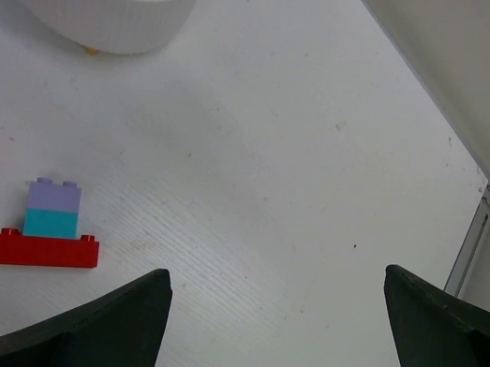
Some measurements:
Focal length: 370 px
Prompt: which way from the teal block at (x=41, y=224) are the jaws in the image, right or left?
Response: right

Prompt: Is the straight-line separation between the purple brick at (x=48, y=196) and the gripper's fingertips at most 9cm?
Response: nope

